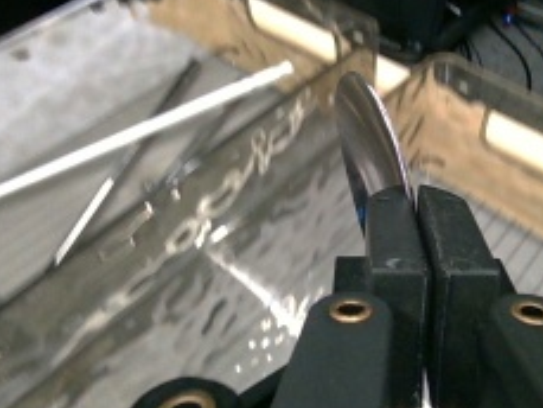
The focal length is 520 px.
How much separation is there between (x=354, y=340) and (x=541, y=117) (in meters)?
0.216

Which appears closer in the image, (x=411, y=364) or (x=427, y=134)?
(x=411, y=364)

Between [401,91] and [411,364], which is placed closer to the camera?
[411,364]

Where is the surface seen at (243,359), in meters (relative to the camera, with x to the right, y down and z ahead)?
(-0.012, 0.073, 0.249)

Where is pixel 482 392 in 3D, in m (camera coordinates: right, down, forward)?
(0.030, 0.027, 0.071)

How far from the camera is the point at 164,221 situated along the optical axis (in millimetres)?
230

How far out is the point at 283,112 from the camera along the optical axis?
249mm

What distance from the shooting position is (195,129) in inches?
13.78

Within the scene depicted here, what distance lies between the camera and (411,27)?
4.379 feet

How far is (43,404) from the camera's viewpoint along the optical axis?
7.24 inches

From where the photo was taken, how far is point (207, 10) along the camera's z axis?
15.03 inches

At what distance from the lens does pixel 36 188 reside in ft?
1.099

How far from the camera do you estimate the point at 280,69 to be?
1.210 feet

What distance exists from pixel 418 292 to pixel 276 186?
0.206m

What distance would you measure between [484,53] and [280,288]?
1388mm

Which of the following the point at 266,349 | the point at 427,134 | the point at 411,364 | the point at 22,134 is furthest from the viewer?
the point at 22,134

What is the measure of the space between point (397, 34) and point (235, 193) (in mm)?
1269

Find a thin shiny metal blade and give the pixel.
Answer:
(368,143)
